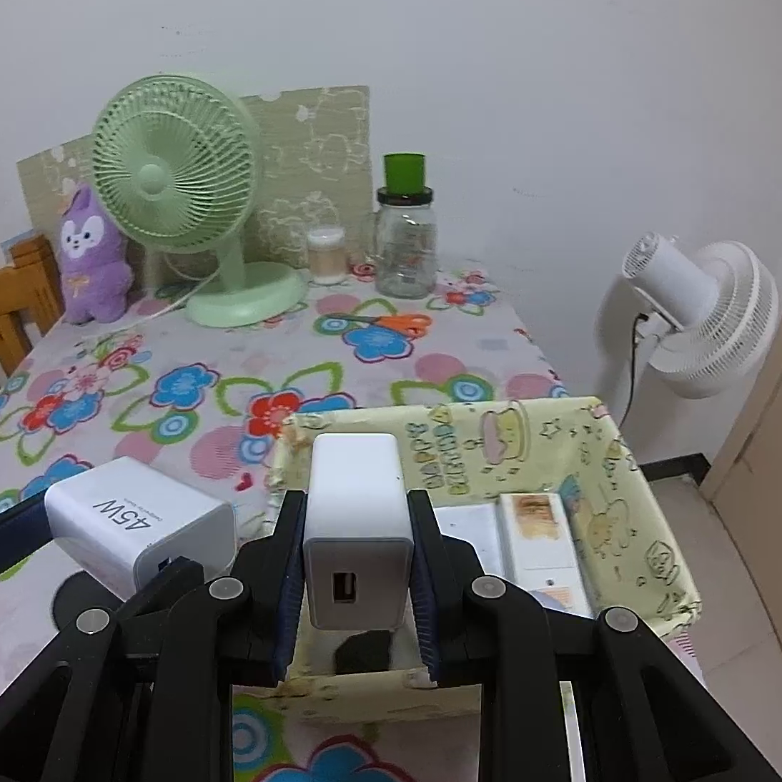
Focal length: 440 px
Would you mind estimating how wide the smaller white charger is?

25 millimeters

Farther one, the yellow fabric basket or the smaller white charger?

the yellow fabric basket

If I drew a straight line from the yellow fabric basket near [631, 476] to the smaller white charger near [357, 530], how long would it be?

181 millimeters

